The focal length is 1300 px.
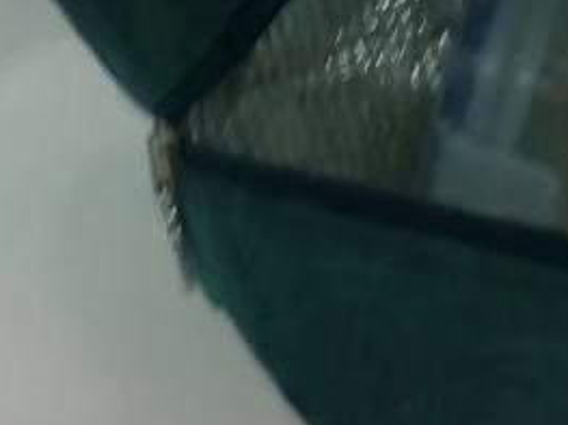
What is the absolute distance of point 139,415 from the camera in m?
0.361

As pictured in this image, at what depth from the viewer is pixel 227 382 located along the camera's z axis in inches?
14.27

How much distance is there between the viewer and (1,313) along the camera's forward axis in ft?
1.238

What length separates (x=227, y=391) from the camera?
1.186ft

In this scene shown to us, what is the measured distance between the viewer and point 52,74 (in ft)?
1.324

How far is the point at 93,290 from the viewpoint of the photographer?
379mm

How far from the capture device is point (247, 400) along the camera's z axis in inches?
14.15
